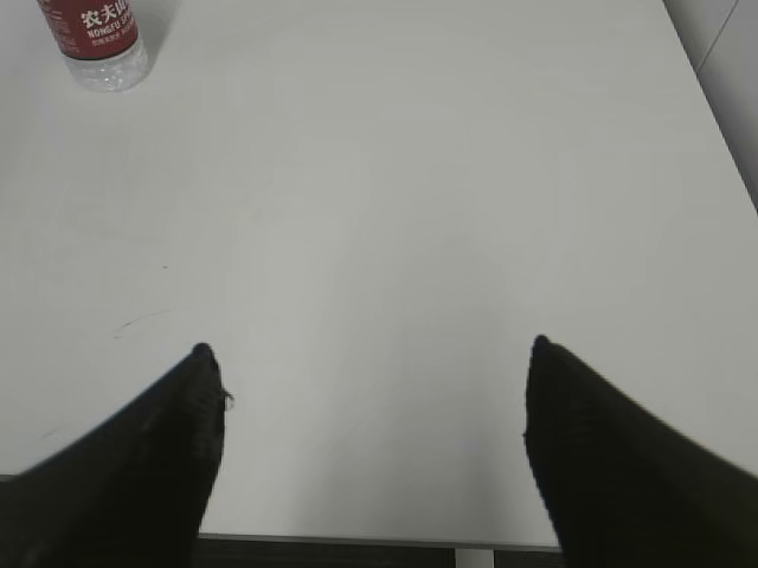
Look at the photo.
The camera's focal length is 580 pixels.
gap fingertips the bottle at (96, 32) ... 17 in
